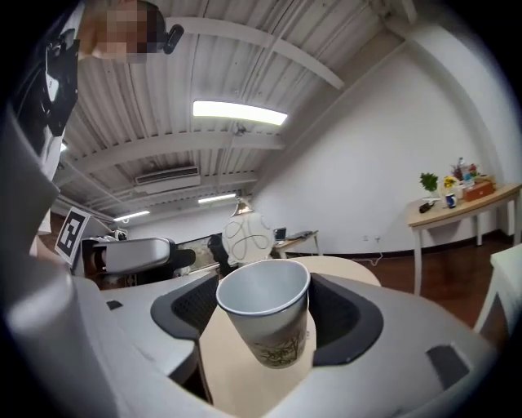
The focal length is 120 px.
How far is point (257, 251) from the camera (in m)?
0.26
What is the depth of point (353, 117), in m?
1.35
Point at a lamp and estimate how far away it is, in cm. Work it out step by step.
Location: (247, 238)
Edge pixels: (237, 261), (259, 214)
Size in pixels = √((259 − 237)² + (261 − 214)²) = 52 px
Real size ≈ 11.8 cm
Distance = focal length × real size / size in pixels = 120 × 11.8 / 52 = 27.2 cm
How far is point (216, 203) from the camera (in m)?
4.64
